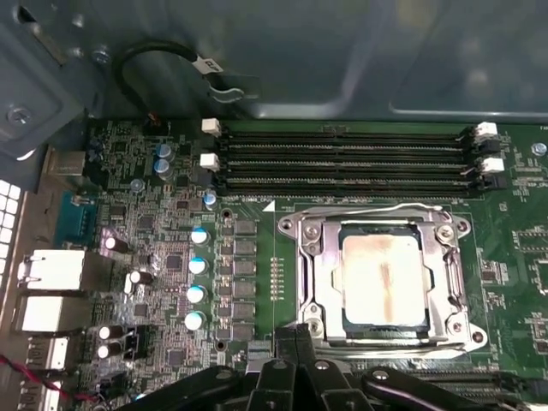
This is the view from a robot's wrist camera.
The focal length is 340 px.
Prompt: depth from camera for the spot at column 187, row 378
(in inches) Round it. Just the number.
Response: 4

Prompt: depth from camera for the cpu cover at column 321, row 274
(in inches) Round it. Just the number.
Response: 7

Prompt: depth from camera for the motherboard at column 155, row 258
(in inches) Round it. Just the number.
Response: 7

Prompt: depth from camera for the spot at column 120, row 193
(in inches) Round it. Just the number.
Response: 7

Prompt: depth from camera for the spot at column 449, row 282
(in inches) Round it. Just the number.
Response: 7

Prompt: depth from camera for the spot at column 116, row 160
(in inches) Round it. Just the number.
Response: 7

